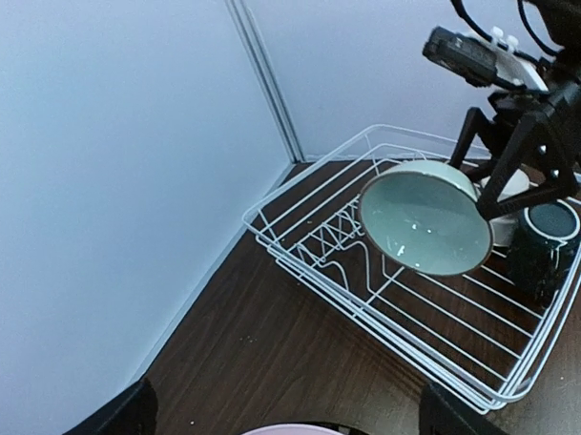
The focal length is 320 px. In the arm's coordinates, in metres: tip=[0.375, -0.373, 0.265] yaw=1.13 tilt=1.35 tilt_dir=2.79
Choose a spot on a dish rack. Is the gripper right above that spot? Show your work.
Dish rack: pixel (467, 329)
Going straight down, the gripper lands: below the picture
Gap right in the picture: about 0.134 m
Gap up in the picture: about 0.154 m
Picture right, in the arm's axes = (cos(yaw), sin(yaw)) = (cos(1.13), sin(1.13)) = (0.427, 0.904)
Picture up, in the arm's axes = (-sin(yaw), cos(yaw)) = (-0.904, 0.427)
Move = gap right * picture right + gap up * picture up = 0.134 * (0.427, 0.904) + 0.154 * (-0.904, 0.427) = (-0.082, 0.187) m
Target = tip + move = (0.375, -0.373) + (-0.082, 0.187) = (0.293, -0.186) m
Distance to move = sqrt((-0.082)^2 + 0.187^2) = 0.204 m
Lined up (within 0.02 m)? 0.204 >= 0.02, so no
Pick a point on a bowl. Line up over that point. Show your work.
Bowl: pixel (421, 217)
Going straight down, the gripper lands: below the picture
Gap right in the picture: about 0.095 m
Gap up in the picture: about 0.191 m
Picture right, in the arm's axes = (cos(yaw), sin(yaw)) = (cos(1.13), sin(1.13)) = (0.427, 0.904)
Picture up, in the arm's axes = (-sin(yaw), cos(yaw)) = (-0.904, 0.427)
Move = gap right * picture right + gap up * picture up = 0.095 * (0.427, 0.904) + 0.191 * (-0.904, 0.427) = (-0.132, 0.167) m
Target = tip + move = (0.375, -0.373) + (-0.132, 0.167) = (0.243, -0.206) m
Distance to move = sqrt((-0.132)^2 + 0.167^2) = 0.213 m
Lined up to begin with (within 0.02 m)? 0.213 >= 0.02, so no
